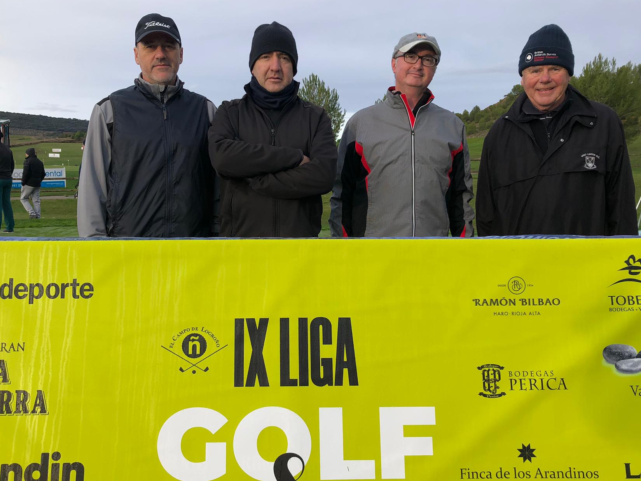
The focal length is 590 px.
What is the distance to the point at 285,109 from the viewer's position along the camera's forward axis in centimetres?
328

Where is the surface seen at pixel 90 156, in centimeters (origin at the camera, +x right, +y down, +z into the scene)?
(-127, -47, 319)

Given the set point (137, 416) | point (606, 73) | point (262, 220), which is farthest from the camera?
point (606, 73)

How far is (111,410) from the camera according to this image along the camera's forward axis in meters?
2.05

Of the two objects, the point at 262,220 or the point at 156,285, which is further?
the point at 262,220

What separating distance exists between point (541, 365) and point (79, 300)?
5.66 feet

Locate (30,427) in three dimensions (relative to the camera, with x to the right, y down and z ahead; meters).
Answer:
(-1.04, 0.67, 2.03)

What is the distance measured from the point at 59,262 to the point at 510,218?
243 cm

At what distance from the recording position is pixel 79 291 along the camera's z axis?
6.96ft

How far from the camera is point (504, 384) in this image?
218cm

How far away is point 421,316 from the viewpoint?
7.18ft

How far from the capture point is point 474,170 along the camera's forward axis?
37316mm

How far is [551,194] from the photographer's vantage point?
3.30m

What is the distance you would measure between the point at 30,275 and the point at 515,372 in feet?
6.02

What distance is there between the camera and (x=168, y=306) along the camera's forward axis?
2137mm

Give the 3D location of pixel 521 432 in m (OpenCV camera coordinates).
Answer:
(0.73, 0.70, 2.16)

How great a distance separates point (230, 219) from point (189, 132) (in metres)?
0.56

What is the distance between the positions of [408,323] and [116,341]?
3.52 ft

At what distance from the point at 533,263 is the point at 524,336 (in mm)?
278

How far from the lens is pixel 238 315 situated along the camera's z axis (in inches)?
84.8

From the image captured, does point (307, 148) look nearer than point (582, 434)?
No

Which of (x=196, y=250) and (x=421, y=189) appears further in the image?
(x=421, y=189)

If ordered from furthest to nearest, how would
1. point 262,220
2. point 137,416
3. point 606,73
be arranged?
point 606,73
point 262,220
point 137,416
